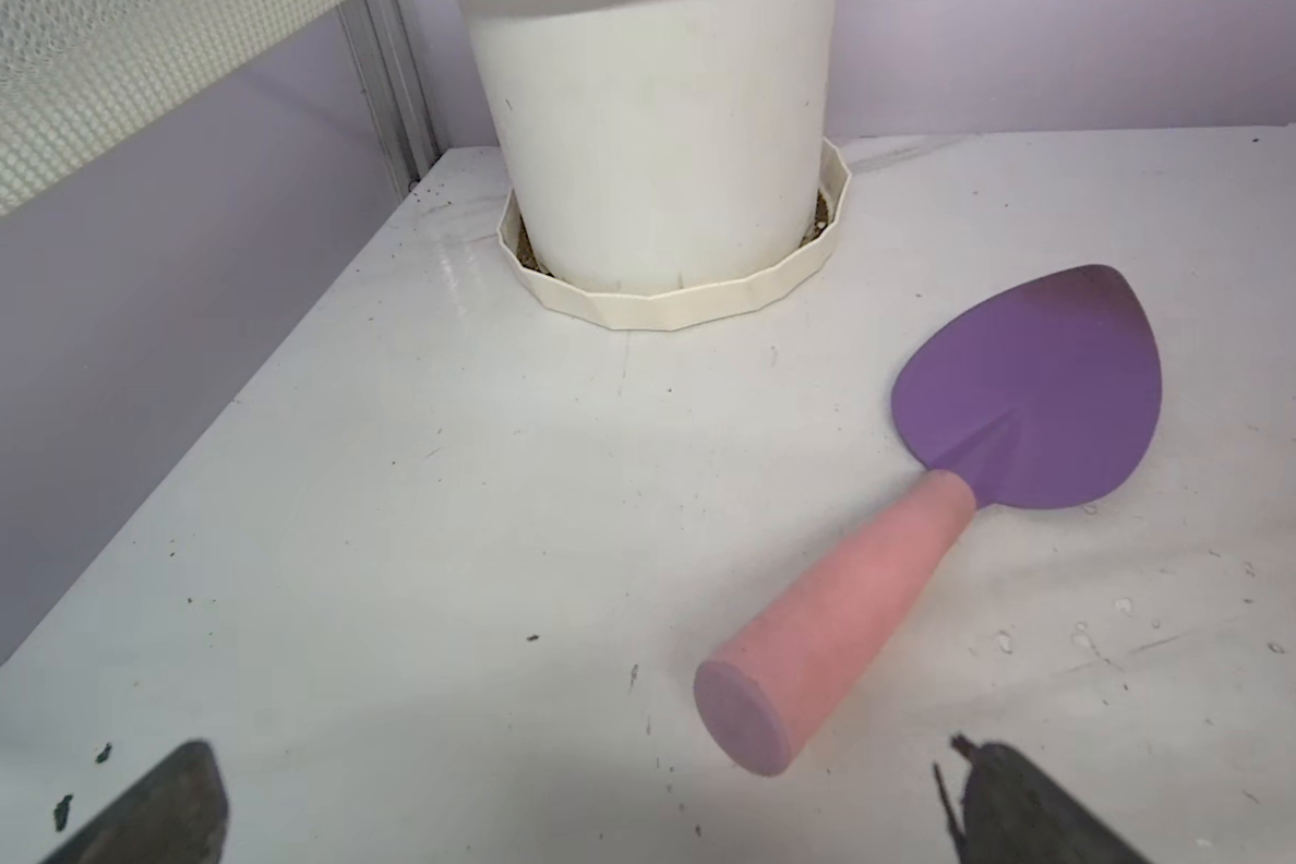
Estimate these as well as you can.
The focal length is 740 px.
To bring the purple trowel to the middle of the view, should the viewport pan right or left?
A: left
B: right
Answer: B: right
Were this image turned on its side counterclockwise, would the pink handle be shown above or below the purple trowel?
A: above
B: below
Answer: B: below
